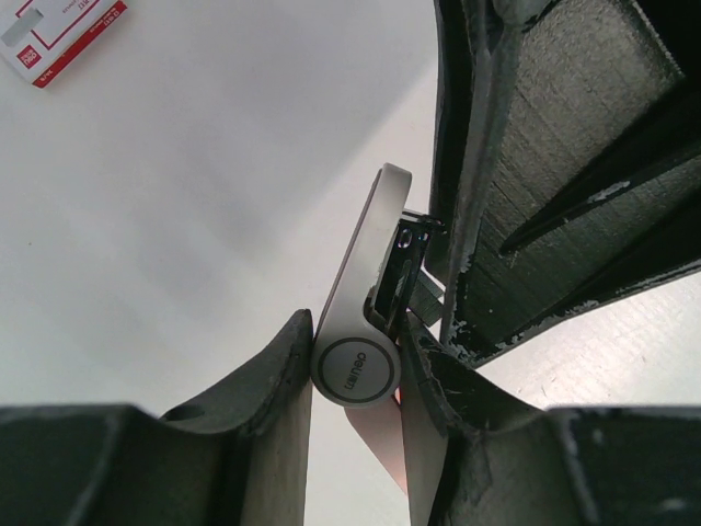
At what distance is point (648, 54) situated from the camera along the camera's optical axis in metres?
0.081

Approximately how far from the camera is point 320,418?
0.265m

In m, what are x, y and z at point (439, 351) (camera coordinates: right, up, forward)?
(0.020, -0.020, 0.105)

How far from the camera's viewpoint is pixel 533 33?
82 mm

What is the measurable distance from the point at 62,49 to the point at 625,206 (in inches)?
11.55

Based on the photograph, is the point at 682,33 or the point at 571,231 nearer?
the point at 682,33

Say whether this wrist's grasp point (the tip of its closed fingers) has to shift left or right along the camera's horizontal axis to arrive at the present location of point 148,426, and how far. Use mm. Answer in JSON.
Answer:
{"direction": "left", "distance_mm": 19}

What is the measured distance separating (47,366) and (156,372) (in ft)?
0.212

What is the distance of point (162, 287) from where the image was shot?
10.69 inches

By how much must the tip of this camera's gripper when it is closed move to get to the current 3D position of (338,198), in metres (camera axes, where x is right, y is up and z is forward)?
(-0.008, 0.054, 0.116)

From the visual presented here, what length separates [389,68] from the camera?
0.263 metres

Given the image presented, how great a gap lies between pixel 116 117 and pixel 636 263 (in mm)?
274

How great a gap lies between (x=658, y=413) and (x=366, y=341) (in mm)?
95

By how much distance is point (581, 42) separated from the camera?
82 millimetres

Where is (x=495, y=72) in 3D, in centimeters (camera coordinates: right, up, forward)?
(2.5, 3.2, 8.0)

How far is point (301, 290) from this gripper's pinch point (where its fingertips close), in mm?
121

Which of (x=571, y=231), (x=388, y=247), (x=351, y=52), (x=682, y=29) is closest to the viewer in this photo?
(x=682, y=29)

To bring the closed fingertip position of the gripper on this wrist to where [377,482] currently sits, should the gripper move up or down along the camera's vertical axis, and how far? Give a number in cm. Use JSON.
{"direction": "down", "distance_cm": 10.5}

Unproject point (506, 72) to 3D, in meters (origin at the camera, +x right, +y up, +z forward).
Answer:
(0.027, 0.033, 0.080)

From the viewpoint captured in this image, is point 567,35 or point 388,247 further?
point 388,247

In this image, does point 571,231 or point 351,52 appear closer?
point 571,231

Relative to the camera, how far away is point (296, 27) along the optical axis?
0.874 ft

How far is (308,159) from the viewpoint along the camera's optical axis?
0.266 meters

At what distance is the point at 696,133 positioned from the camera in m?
0.082

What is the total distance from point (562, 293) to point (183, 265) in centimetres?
21.7

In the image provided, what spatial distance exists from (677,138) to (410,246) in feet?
0.206

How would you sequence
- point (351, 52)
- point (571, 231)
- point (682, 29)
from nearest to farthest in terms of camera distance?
point (682, 29) < point (571, 231) < point (351, 52)
